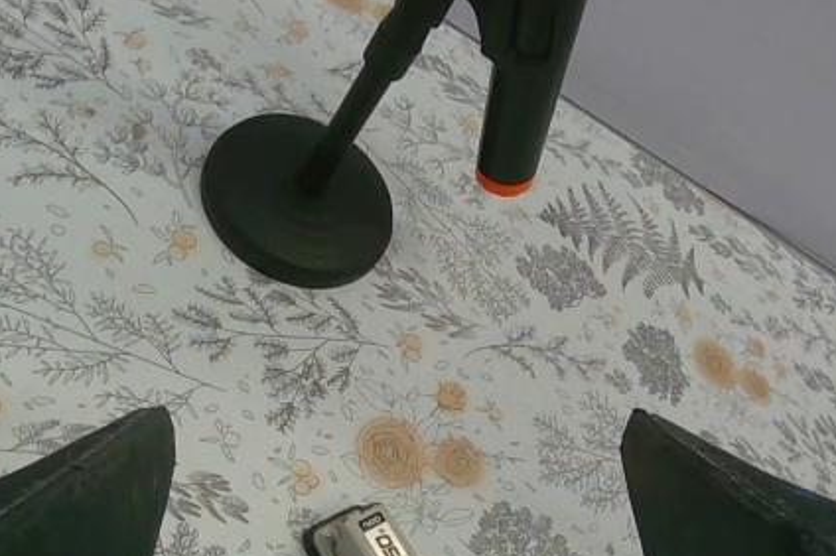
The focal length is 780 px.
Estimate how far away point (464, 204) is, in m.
0.523
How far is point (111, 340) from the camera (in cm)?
36.6
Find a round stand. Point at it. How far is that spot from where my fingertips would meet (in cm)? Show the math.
Where the fingertips would meet: pixel (399, 432), depth ~ 14.9 cm
Round stand: pixel (324, 241), depth ~ 43.4 cm
Ahead = object depth - fingertip depth = 43.4 - 14.9 = 28.5 cm
Right of the fingertips ~ -4.5 cm
Down from the fingertips ~ -7.2 cm
Distance = sqrt(ahead**2 + right**2 + down**2) = sqrt(28.5**2 + (-4.5)**2 + (-7.2)**2) = 29.7 cm
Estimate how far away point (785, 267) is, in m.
0.678
